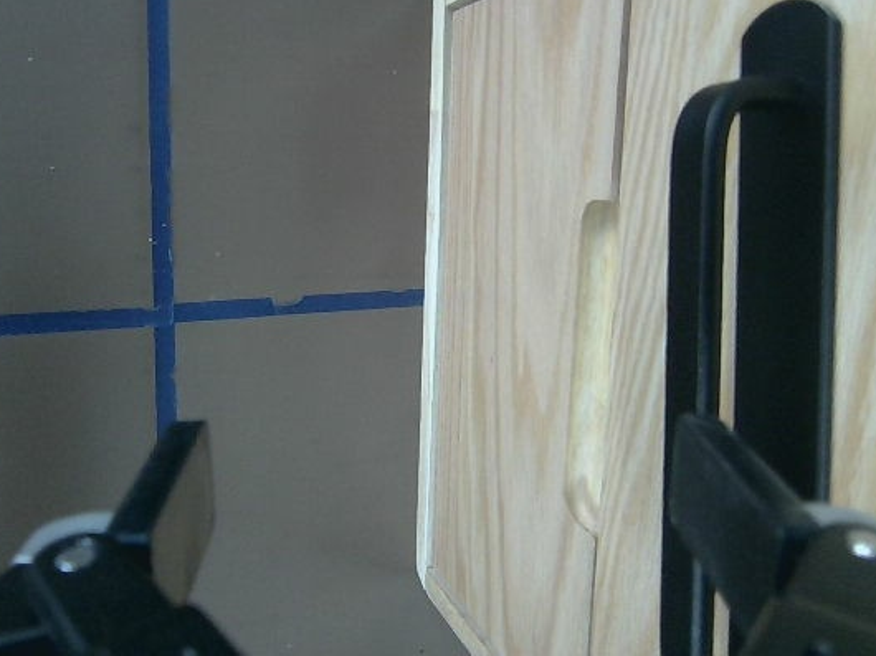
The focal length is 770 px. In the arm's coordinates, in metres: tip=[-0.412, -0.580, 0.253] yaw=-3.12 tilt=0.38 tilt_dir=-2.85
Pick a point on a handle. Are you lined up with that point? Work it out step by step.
Handle: at (785, 93)
Where the gripper would land: (244, 285)
Error right in the image ≈ 0.096 m
Error up in the image ≈ 0.074 m
Image right, in the arm's axes = (cos(yaw), sin(yaw)) = (cos(-3.12), sin(-3.12)) = (-1.000, -0.022)
Image up, in the arm's axes = (-sin(yaw), cos(yaw)) = (0.022, -1.000)
Move = error right * image right + error up * image up = 0.096 * (-1.000, -0.022) + 0.074 * (0.022, -1.000) = (-0.094, -0.076) m
Goal = tip + move = (-0.412, -0.580) + (-0.094, -0.076) = (-0.506, -0.656) m
Distance to move = sqrt((-0.094)^2 + (-0.076)^2) = 0.121 m
Lined up (within 0.02 m)? 0.121 >= 0.02, so no
